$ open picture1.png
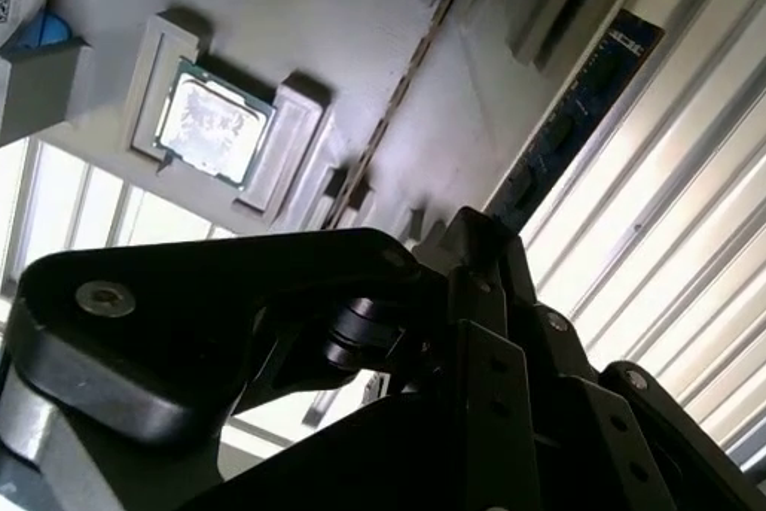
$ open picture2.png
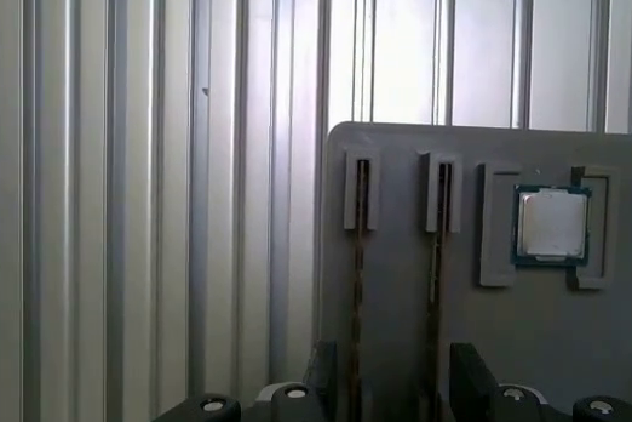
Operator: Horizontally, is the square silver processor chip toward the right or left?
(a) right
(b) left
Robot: a
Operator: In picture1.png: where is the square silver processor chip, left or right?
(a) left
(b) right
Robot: a
